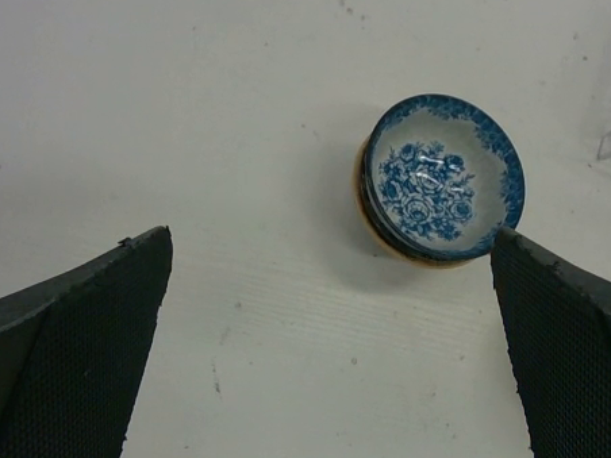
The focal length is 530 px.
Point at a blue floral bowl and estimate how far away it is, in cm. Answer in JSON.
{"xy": [444, 181], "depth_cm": 40.6}
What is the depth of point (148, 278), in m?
0.136
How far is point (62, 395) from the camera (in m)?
0.098
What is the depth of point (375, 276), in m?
0.408
